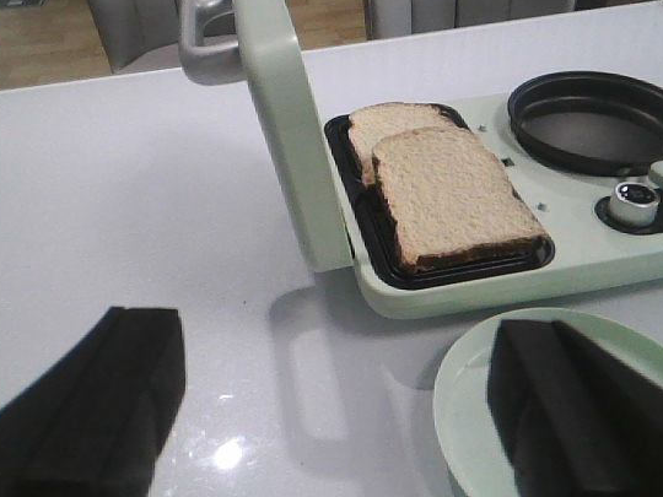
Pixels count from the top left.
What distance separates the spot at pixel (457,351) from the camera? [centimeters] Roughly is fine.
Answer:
That's 43 cm.
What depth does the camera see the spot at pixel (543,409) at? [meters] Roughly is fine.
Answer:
Roughly 0.09 m.
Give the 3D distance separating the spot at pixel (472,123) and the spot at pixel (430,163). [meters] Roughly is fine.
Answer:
My estimate is 0.13 m.
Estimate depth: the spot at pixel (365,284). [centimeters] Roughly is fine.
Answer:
Depth: 44 cm.
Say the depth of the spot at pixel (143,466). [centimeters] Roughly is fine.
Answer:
It's about 9 cm away.
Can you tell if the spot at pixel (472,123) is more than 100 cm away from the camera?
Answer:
No
